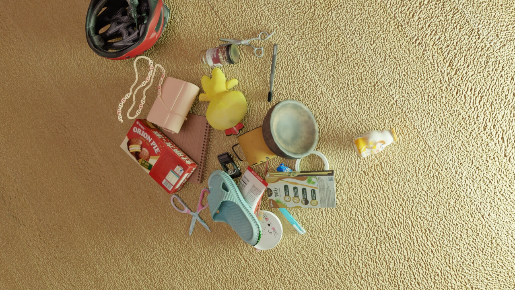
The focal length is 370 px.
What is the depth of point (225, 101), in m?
1.033
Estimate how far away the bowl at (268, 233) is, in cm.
108.6
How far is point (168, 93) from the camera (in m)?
1.002
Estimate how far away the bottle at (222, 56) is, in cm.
108.1
